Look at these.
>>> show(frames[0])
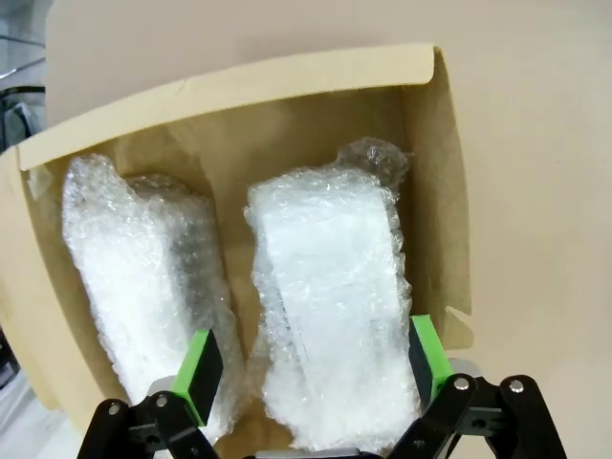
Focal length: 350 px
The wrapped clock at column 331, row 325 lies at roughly 14 cm from the camera.
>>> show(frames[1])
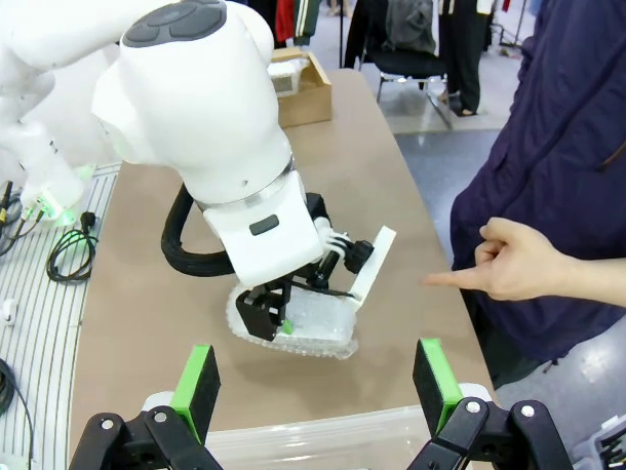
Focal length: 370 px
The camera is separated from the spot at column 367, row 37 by 217 cm.
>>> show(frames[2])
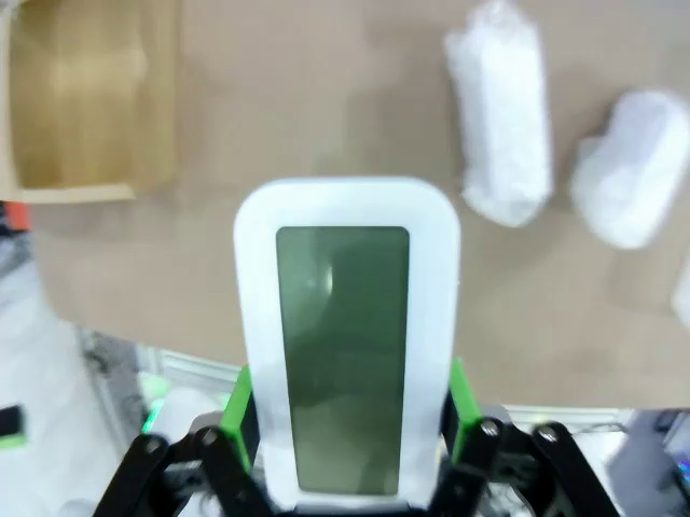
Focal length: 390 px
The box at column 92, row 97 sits 35 cm from the camera.
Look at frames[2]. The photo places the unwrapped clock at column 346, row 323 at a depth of 11 cm.
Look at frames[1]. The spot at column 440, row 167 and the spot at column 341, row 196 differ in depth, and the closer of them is the spot at column 341, row 196.
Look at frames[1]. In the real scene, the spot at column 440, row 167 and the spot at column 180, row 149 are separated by 201 cm, point to point.
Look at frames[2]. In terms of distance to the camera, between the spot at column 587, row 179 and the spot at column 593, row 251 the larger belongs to the spot at column 593, row 251.
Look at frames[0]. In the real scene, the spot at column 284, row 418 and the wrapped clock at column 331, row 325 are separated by 7 cm, point to point.
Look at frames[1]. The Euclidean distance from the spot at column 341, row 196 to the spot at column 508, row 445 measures 58 cm.
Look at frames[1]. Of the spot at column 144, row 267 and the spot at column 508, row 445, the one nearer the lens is the spot at column 508, row 445.
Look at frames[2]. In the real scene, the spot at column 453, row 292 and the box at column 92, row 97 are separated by 45 cm, point to point.
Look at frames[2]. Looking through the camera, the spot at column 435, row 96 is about 34 cm away.
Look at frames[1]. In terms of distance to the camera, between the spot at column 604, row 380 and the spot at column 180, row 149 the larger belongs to the spot at column 604, row 380.
